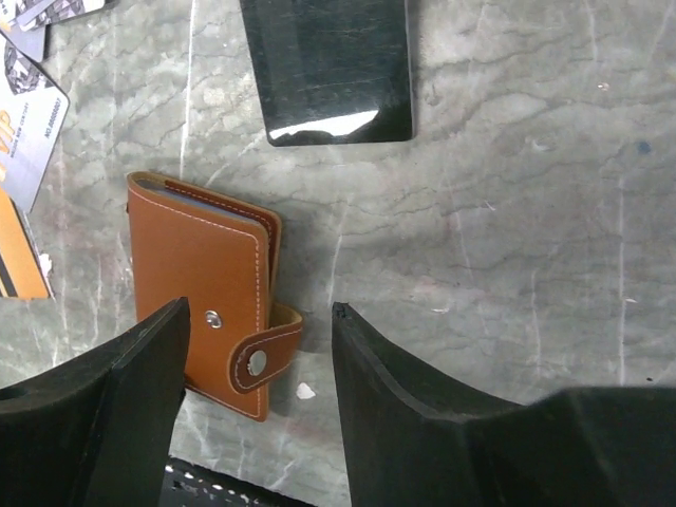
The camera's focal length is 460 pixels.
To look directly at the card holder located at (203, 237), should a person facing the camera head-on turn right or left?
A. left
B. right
B
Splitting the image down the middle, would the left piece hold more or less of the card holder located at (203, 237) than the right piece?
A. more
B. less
A
